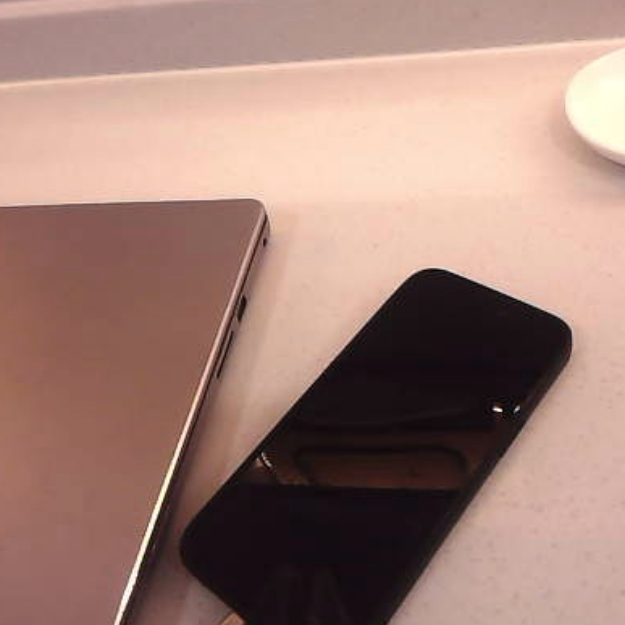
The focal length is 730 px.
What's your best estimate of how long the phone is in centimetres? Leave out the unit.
14.2
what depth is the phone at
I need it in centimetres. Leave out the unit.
27.2
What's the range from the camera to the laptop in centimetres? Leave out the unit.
32.6
